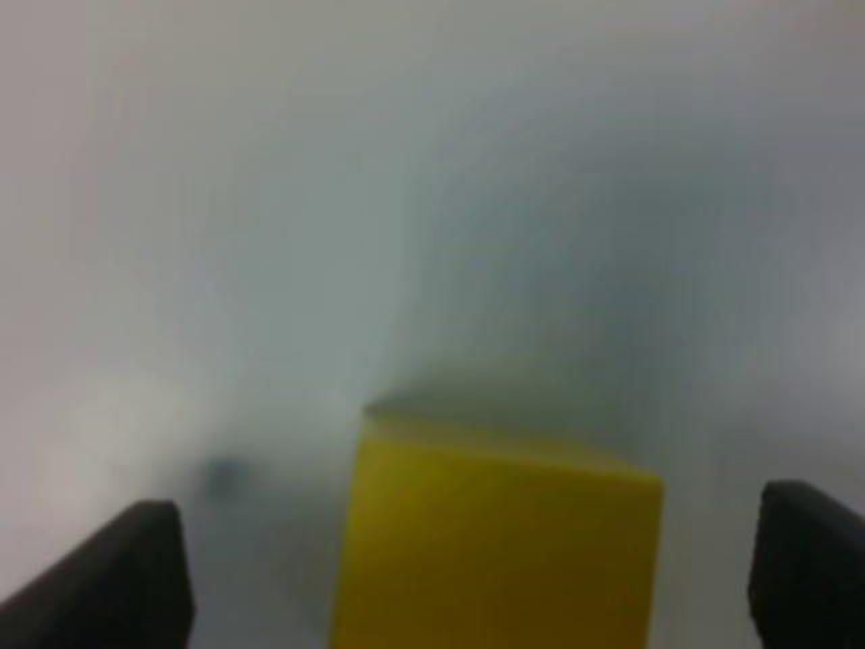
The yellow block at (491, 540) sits 1.8 cm from the gripper's fingertips.
